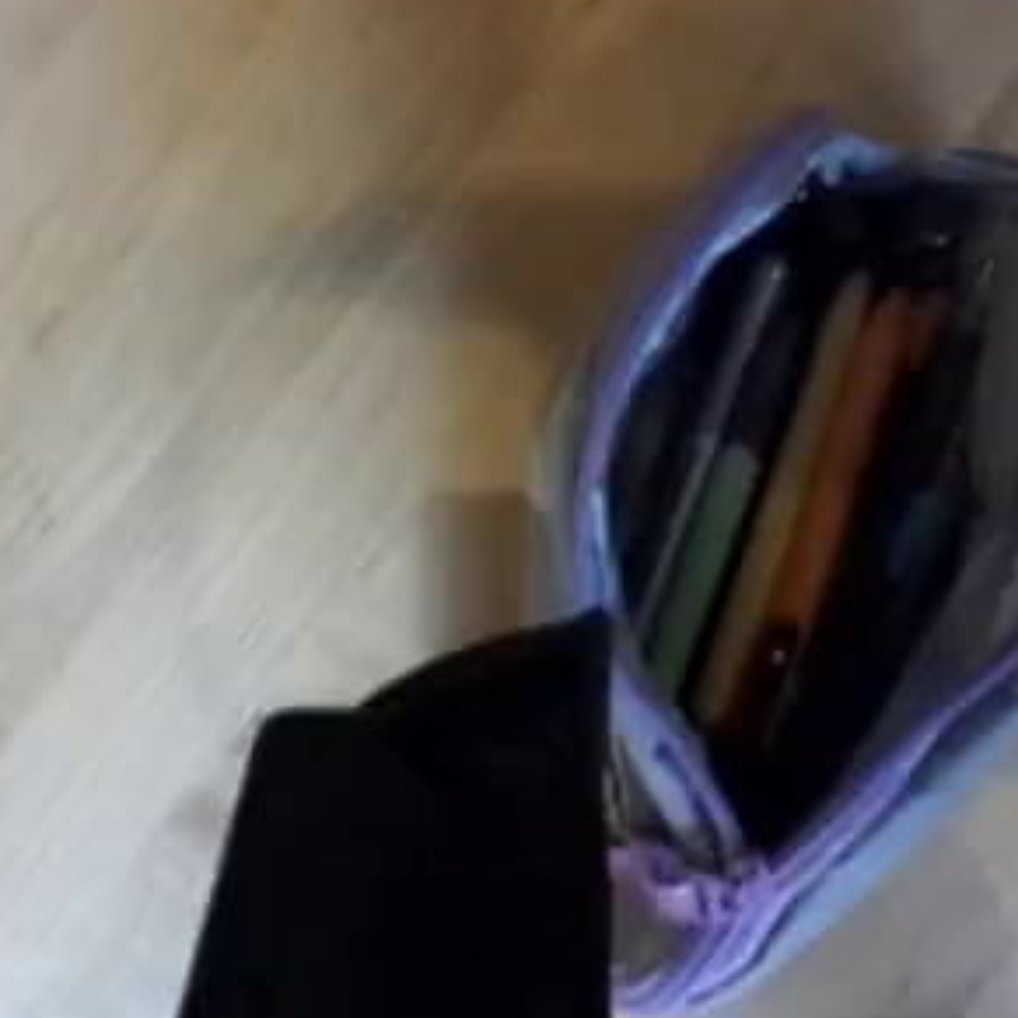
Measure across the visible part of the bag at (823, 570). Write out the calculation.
Actual size ~ 18.8 cm
Edges: (735, 992), (910, 157)
Size in pixels = sqrt((910 - 735)**2 + (992 - 157)**2) = 853 px
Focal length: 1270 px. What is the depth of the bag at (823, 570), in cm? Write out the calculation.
Depth = focal length * actual size / size in pixels = 1270 * 18.8 / 853 = 28.0 cm
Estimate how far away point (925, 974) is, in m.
0.35
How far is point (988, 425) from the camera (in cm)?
29.2
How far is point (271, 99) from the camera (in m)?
0.32
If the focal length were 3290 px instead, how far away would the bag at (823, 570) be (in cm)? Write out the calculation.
Depth = focal length * actual size / size in pixels = 3290 * 18.8 / 853 = 72.5 cm
